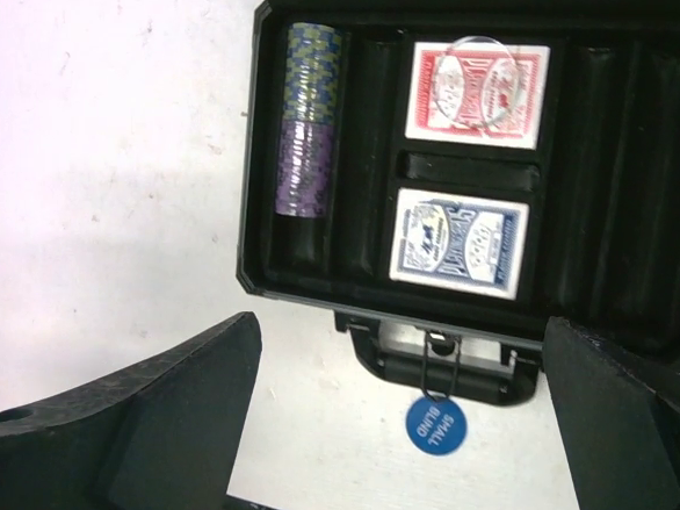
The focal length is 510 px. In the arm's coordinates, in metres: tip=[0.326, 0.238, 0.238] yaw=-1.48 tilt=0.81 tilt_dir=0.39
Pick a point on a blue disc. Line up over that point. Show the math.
Blue disc: at (436, 418)
Where the gripper would land: (495, 261)
Offset right in the picture ≈ -0.045 m
Offset up in the picture ≈ -0.127 m
Picture right, in the arm's axes = (cos(yaw), sin(yaw)) = (cos(-1.48), sin(-1.48)) = (0.091, -0.996)
Picture up, in the arm's axes = (-sin(yaw), cos(yaw)) = (0.996, 0.091)
Move = offset right * picture right + offset up * picture up = -0.045 * (0.091, -0.996) + (-0.127) * (0.996, 0.091) = (-0.131, 0.033) m
New position = tip + move = (0.326, 0.238) + (-0.131, 0.033) = (0.195, 0.271) m
Distance to move = sqrt((-0.131)^2 + 0.033^2) = 0.135 m
Lined up to begin with (within 0.02 m)? 0.135 >= 0.02, so no
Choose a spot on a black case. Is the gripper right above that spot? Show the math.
Black case: at (621, 182)
Where the gripper would land: (495, 261)
Offset right in the picture ≈ 0.079 m
Offset up in the picture ≈ 0.053 m
Picture right, in the arm's axes = (cos(yaw), sin(yaw)) = (cos(-1.48), sin(-1.48)) = (0.091, -0.996)
Picture up, in the arm's axes = (-sin(yaw), cos(yaw)) = (0.996, 0.091)
Move = offset right * picture right + offset up * picture up = 0.079 * (0.091, -0.996) + 0.053 * (0.996, 0.091) = (0.060, -0.074) m
New position = tip + move = (0.326, 0.238) + (0.060, -0.074) = (0.386, 0.164) m
Distance to move = sqrt(0.060^2 + (-0.074)^2) = 0.095 m
Lined up (within 0.02 m)? 0.095 >= 0.02, so no
